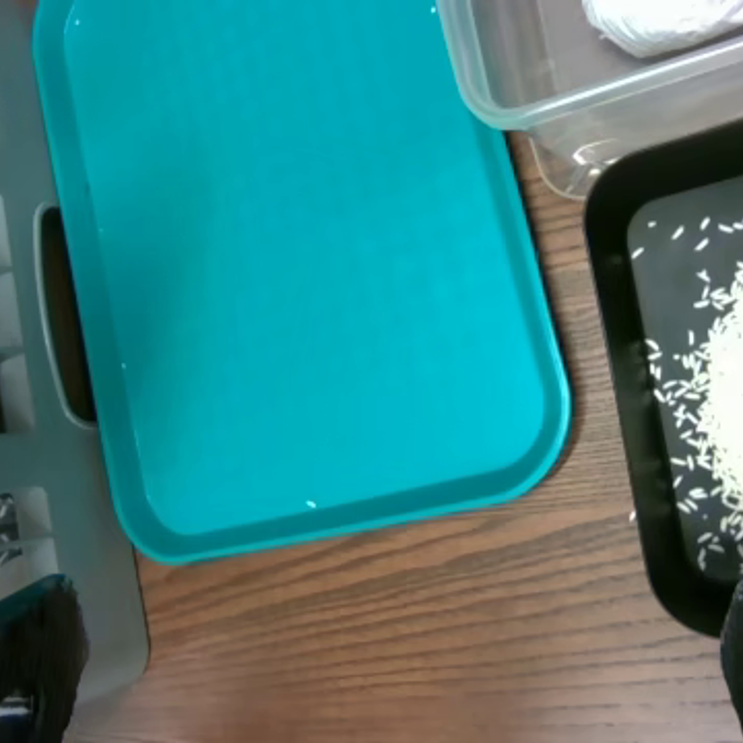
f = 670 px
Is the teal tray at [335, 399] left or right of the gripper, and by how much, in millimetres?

38 millimeters left

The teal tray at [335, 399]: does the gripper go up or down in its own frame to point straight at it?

down

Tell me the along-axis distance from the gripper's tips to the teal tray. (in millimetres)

258 millimeters

